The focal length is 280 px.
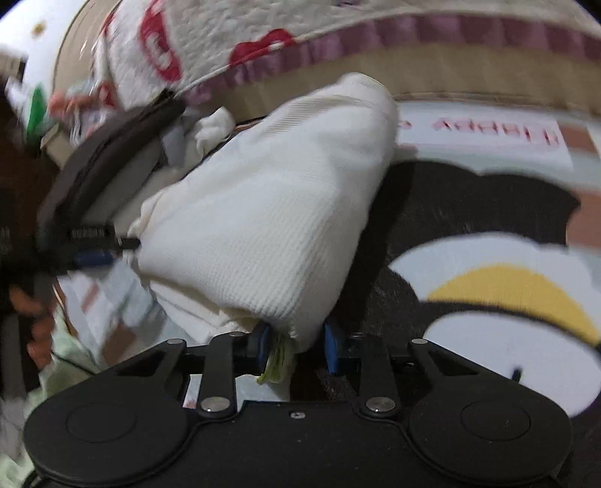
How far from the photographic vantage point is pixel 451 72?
0.895 ft

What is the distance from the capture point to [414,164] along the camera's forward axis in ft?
0.78

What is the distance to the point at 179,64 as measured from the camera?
1.561 ft

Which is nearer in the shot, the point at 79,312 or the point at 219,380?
the point at 219,380

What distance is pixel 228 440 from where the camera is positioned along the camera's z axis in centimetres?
4.6

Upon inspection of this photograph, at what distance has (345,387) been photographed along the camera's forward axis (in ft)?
0.46

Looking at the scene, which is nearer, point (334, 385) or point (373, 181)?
point (334, 385)

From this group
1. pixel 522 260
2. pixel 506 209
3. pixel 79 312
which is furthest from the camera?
pixel 79 312

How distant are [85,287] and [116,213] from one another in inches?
6.44

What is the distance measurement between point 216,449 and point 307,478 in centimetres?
1.8

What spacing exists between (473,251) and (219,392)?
0.17m

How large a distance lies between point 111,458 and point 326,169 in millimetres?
179

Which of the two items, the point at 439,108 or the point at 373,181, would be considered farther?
the point at 439,108

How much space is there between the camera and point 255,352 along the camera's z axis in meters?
0.09

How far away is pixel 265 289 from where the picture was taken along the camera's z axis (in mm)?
124

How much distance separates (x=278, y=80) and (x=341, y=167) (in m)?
0.38

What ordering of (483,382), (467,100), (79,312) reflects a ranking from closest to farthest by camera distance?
(483,382)
(467,100)
(79,312)

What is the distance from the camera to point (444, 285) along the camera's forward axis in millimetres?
150

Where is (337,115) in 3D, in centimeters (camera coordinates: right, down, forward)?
(3.3, -11.4, 19.8)

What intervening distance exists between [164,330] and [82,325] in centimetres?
24.1

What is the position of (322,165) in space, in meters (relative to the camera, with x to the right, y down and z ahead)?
(0.018, -0.063, 0.177)

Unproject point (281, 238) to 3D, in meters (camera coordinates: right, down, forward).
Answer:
(-0.007, -0.011, 0.139)

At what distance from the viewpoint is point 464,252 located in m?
0.16
